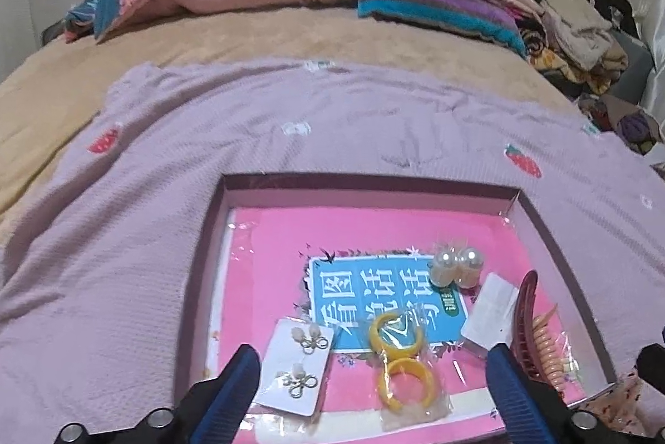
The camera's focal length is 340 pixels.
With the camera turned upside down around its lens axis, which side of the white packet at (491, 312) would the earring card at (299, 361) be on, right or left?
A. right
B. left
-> A
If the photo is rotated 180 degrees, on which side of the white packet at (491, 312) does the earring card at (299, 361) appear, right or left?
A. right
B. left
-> A
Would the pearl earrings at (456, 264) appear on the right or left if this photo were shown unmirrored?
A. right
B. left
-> A
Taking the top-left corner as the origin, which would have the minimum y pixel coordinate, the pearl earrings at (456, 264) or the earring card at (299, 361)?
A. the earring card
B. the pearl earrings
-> B
